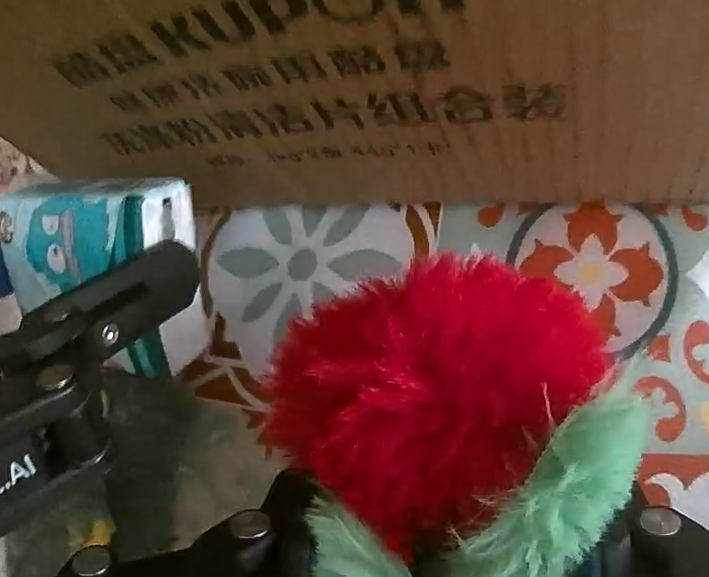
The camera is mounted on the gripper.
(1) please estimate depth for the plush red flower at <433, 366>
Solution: 8.9 cm
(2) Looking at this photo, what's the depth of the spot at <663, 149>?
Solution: 10.9 cm
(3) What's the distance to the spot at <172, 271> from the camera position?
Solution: 13.6 cm
